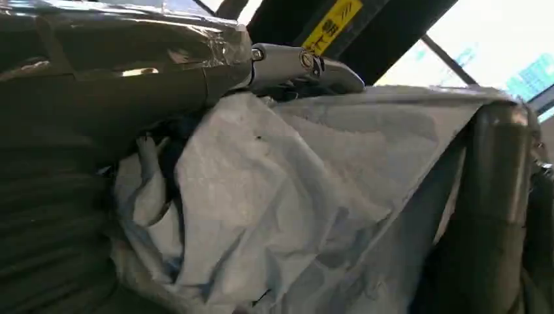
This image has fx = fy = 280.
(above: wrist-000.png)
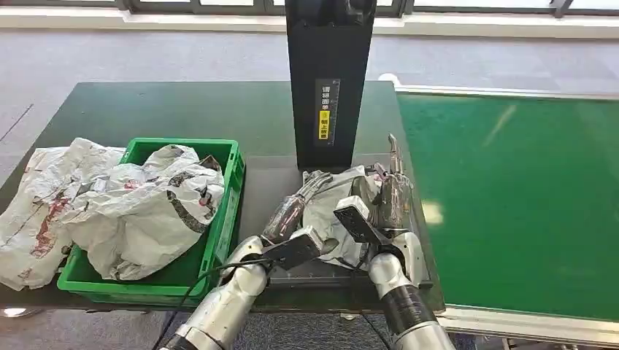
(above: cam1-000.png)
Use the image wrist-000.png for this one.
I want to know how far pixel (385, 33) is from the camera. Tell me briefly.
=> Somewhere near 28.1 cm.
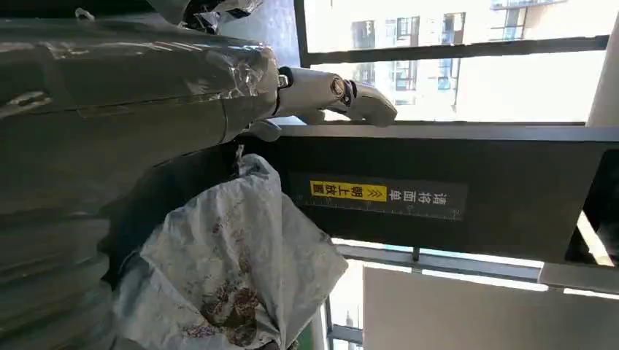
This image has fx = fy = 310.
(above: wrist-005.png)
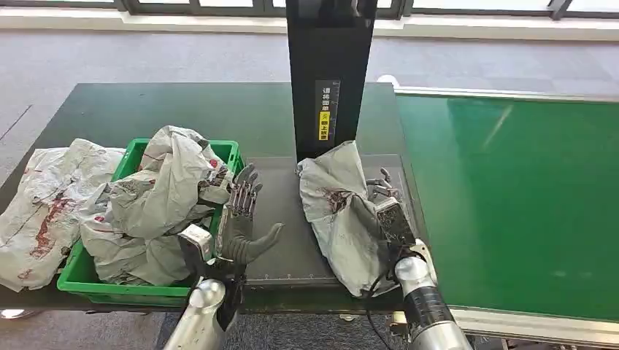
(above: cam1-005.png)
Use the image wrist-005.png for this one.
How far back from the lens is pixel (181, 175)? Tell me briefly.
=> 33.9 cm or so.
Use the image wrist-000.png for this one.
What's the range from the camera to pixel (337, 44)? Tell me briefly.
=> Maybe 29.5 cm.
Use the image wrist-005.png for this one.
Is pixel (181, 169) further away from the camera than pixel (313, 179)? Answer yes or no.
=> No.
